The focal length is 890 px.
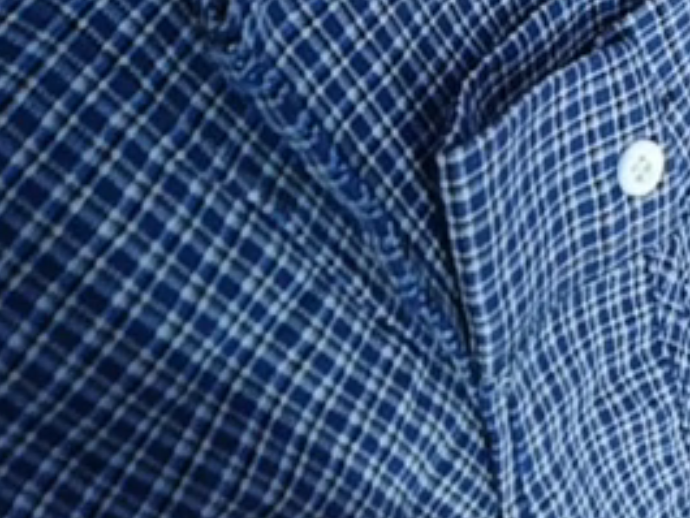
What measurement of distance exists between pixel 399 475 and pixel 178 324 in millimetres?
58

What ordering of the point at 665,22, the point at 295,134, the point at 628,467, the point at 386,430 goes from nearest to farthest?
1. the point at 295,134
2. the point at 386,430
3. the point at 665,22
4. the point at 628,467

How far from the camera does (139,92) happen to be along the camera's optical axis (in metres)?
0.133

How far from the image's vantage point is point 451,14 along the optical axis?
16.5 cm

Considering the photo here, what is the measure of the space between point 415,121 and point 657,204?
0.068 metres

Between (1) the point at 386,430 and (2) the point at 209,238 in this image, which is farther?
(1) the point at 386,430

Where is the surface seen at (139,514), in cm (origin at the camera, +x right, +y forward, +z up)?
(-3.4, 14.3, -4.3)

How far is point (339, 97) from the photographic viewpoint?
151 mm

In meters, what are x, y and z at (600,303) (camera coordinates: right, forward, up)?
(0.059, 0.199, -0.010)

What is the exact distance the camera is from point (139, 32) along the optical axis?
0.132 meters

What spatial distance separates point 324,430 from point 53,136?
0.072m

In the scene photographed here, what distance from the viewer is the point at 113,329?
0.444ft

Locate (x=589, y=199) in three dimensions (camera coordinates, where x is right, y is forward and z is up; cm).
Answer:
(5.2, 18.6, 1.2)

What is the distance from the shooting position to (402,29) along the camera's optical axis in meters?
0.157

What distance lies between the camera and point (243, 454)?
15.3 cm

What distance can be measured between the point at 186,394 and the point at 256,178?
1.49 inches

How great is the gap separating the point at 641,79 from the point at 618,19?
1.4 centimetres

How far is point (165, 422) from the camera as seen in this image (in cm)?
14.4

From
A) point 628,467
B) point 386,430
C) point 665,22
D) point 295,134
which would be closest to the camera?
point 295,134

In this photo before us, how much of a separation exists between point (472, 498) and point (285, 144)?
0.286ft

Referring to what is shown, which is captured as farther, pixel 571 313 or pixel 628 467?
pixel 628 467

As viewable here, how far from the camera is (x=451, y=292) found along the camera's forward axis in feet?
0.563

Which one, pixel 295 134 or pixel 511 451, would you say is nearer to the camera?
pixel 295 134
